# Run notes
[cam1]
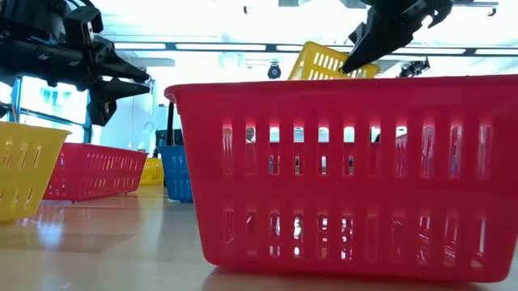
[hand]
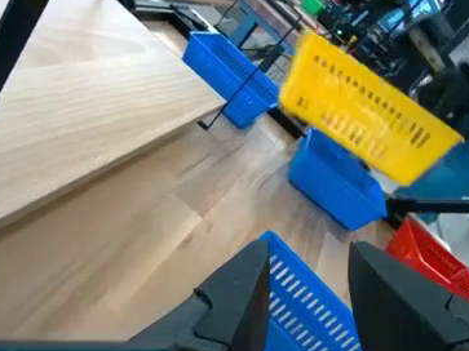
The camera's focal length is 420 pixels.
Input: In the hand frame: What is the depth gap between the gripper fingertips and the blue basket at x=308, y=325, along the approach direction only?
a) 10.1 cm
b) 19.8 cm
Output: b
